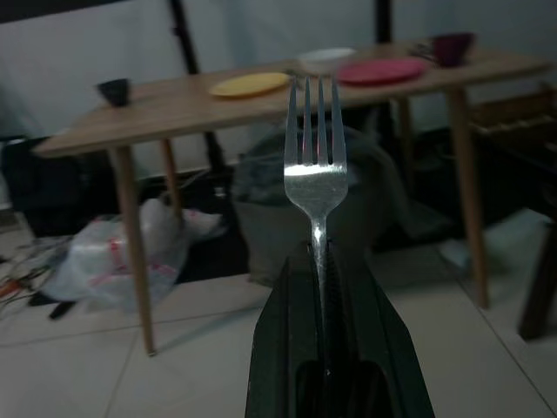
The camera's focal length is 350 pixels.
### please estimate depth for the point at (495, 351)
From the viewpoint of this photo, the point at (495, 351) is 85.5 centimeters away.

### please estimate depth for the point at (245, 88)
From the viewpoint of this photo, the point at (245, 88) is 87.1 centimeters away.

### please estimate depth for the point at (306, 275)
From the viewpoint of this photo, the point at (306, 275) is 8.5 centimeters away.

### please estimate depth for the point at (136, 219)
From the viewpoint of this photo, the point at (136, 219) is 88.6 centimeters away.

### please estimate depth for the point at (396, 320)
From the viewpoint of this photo, the point at (396, 320) is 7.5 centimeters away.

